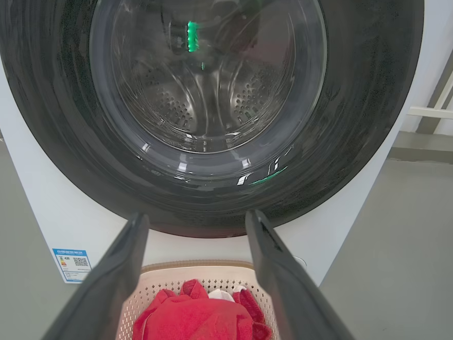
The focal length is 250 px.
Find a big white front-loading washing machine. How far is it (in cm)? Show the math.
Location: (131, 78)
Endpoints: (4, 139), (394, 139)
Size in pixels = 394 - 4 = 390 px
True size ≈ 55.0 cm
Distance from the camera = focal length × true size / size in pixels = 250 × 55.0 / 390 = 35.3 cm
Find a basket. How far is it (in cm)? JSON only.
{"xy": [220, 274], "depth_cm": 46.5}
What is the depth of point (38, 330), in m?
0.453
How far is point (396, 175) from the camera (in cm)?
104.9
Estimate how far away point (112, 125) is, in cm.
34.5
